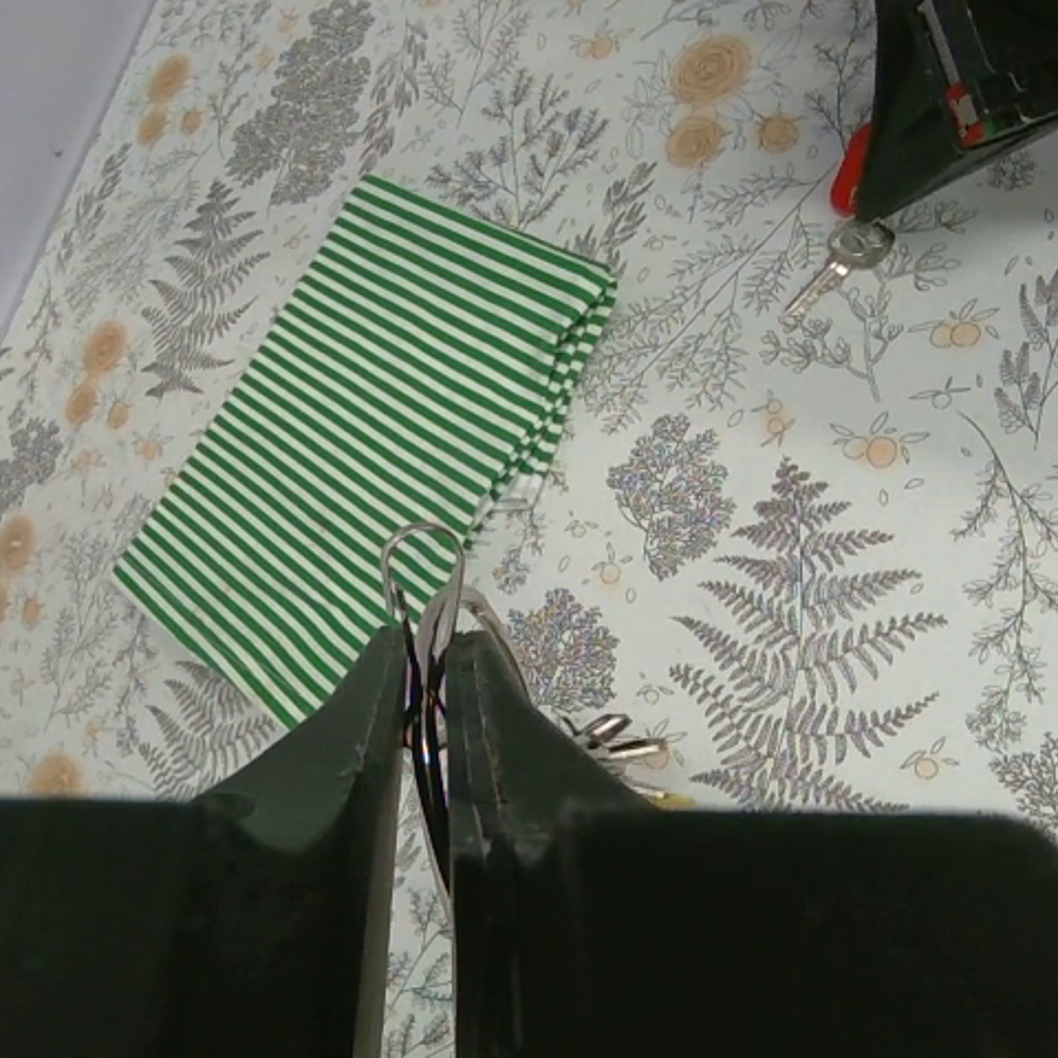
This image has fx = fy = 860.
Measure the green-and-white striped cloth at (417, 369) for me, longest side. Report lengths in cm. Just the number. -> 26.1
Length of the straight line joining the green-and-white striped cloth at (417, 369) and the red tag at (847, 181) (cm)? Just the number. -> 21.8
whats closer to the camera the red tag at (847, 181) or the green-and-white striped cloth at (417, 369) -> red tag
